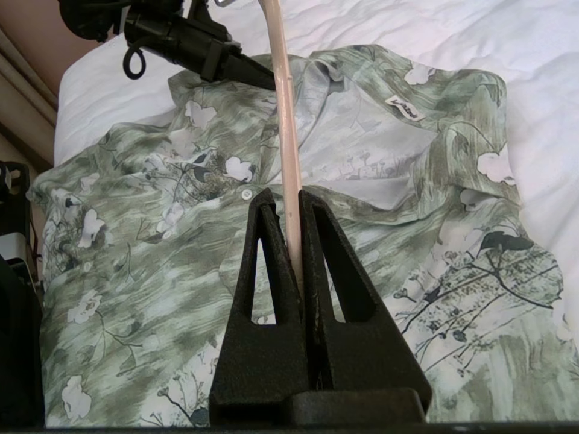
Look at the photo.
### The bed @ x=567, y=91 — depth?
It's 39.1 centimeters away.

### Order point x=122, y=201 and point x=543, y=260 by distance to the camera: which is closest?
Point x=543, y=260, it seems.

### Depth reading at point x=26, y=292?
About 45.8 centimeters from the camera.

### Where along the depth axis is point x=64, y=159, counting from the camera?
I'd say 62.0 centimeters.

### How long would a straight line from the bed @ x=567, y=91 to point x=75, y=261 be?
55.1 centimeters or so.

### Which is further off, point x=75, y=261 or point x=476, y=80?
It would be point x=75, y=261.

